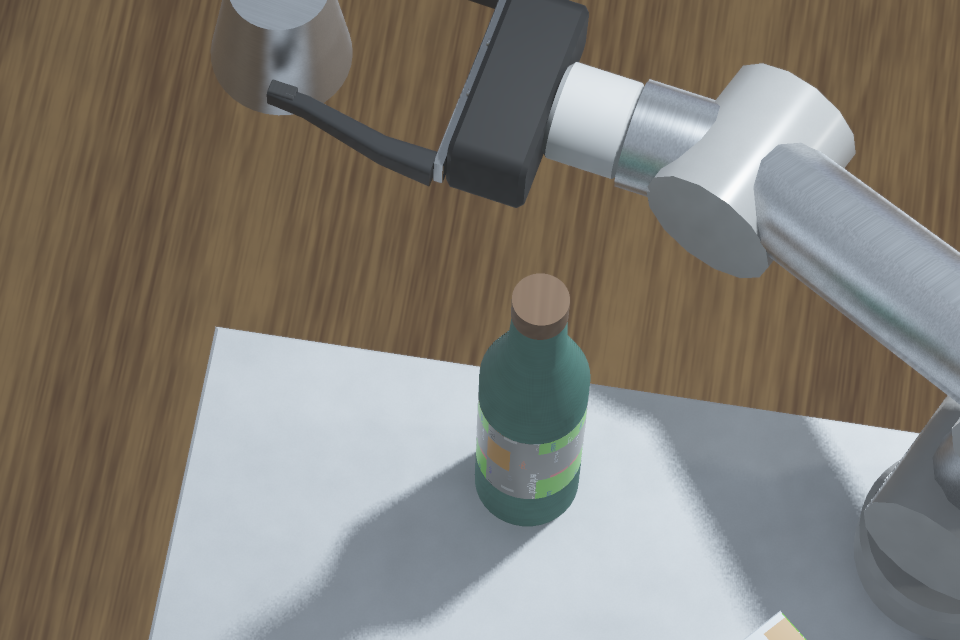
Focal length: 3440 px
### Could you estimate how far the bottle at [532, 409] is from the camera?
~1.83 m

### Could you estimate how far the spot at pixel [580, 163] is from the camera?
~1.92 m

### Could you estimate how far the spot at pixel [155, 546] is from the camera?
~2.91 m

